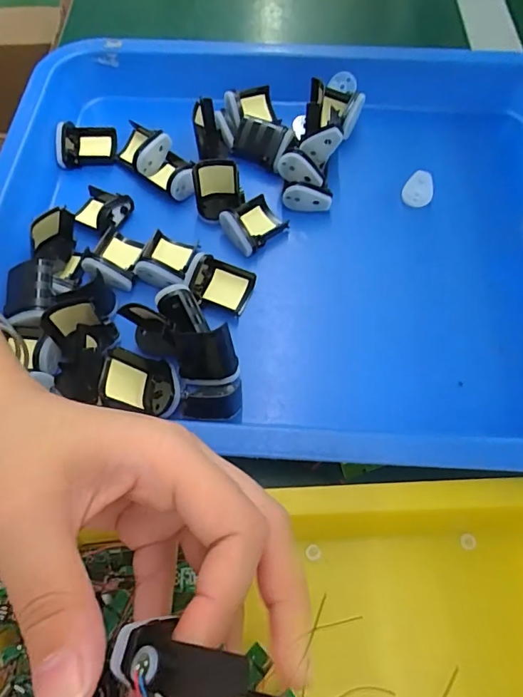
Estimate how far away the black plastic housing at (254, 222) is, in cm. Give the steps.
Endpoints: (228, 239), (269, 208)
Real size ~ 3.7 cm
Size in the image = sqrt((269 - 228)**2 + (239 - 208)**2) = 51 px
Focal length ~ 470 px
Distance from the camera = focal length * real size / size in the image = 470 * 3.7 / 51 = 34.1 cm
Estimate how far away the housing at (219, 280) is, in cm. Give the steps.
Endpoints: (186, 271), (249, 298)
Real size ~ 4.6 cm
Size in the image = sqrt((249 - 186)**2 + (298 - 271)**2) = 69 px
Distance from the camera = focal length * real size / size in the image = 470 * 4.6 / 69 = 31.3 cm
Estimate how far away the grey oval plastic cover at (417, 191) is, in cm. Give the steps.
Endpoints: (418, 169), (418, 208)
Real size ~ 3.0 cm
Size in the image = 208 - 169 = 39 px
Distance from the camera = focal length * real size / size in the image = 470 * 3.0 / 39 = 36.2 cm
